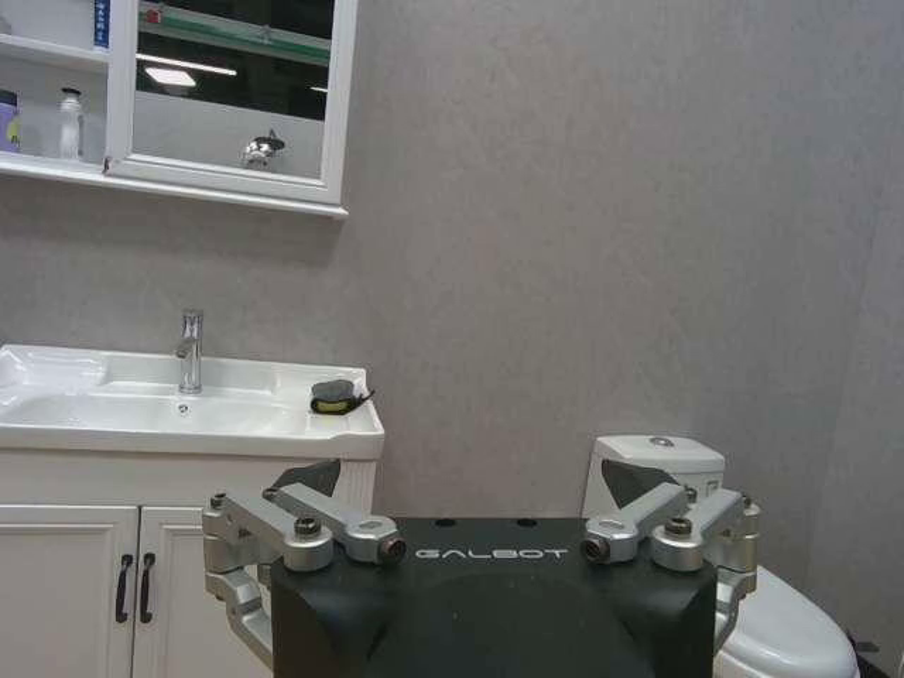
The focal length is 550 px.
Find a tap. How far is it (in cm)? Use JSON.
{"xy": [192, 318], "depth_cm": 120.7}
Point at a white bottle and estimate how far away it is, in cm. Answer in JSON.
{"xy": [71, 106], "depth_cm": 111.1}
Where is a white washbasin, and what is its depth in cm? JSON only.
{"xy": [67, 399], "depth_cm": 113.1}
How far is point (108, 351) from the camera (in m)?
1.262
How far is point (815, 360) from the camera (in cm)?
171.8
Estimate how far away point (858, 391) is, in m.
1.710
